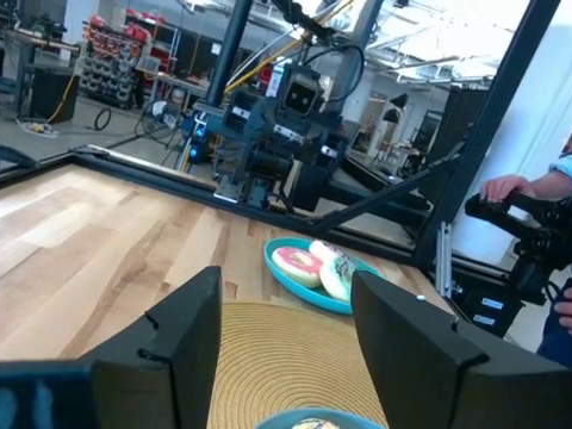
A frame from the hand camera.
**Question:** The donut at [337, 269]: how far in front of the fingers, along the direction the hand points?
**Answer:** Around 34.4 centimeters

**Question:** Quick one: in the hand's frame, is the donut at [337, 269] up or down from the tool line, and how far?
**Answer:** Down 17.4 centimeters

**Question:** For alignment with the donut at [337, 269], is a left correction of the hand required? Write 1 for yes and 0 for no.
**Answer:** 0

